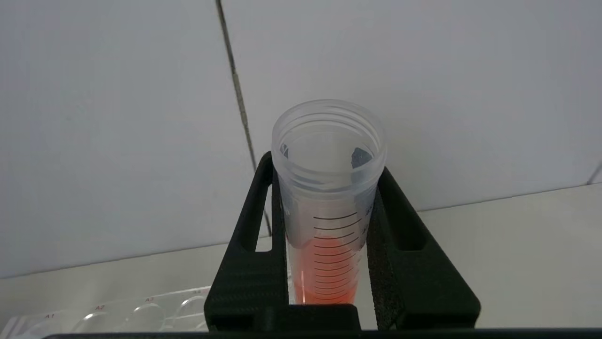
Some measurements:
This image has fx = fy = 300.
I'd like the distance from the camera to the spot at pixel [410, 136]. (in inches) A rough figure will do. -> 12in
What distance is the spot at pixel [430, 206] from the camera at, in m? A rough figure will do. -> 0.37m
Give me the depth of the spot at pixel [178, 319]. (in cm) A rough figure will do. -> 28cm
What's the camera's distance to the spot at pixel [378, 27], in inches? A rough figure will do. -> 9in
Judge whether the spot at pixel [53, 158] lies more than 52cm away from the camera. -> nope
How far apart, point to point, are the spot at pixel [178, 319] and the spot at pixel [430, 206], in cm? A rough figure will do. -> 31cm
